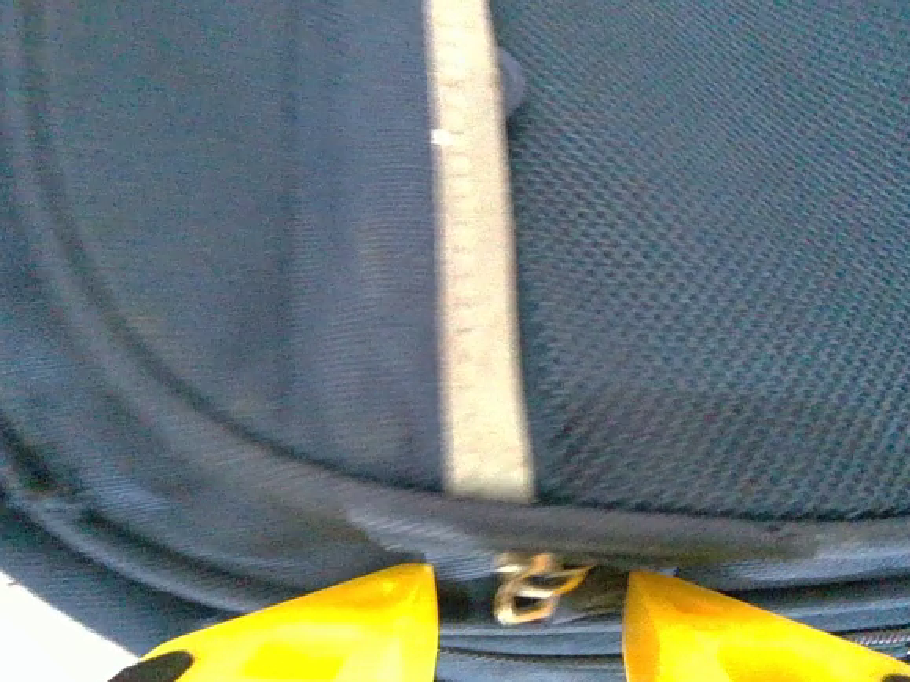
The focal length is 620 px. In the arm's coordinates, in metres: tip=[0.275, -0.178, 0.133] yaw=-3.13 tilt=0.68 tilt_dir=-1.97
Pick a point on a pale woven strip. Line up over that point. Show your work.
Pale woven strip: at (475, 315)
Where the gripper would land: (507, 566)
Offset right in the image ≈ -0.010 m
Offset up in the image ≈ 0.036 m
Image right, in the arm's axes = (cos(yaw), sin(yaw)) = (cos(-3.13), sin(-3.13)) = (-1.000, -0.012)
Image up, in the arm's axes = (-sin(yaw), cos(yaw)) = (0.012, -1.000)
Move = offset right * image right + offset up * image up = -0.010 * (-1.000, -0.012) + 0.036 * (0.012, -1.000) = (0.010, -0.036) m
New position = tip + move = (0.275, -0.178) + (0.010, -0.036) = (0.285, -0.214) m
Distance to move = sqrt(0.010^2 + (-0.036)^2) = 0.037 m
Lined up already (within 0.02 m)? 0.037 >= 0.02, so no
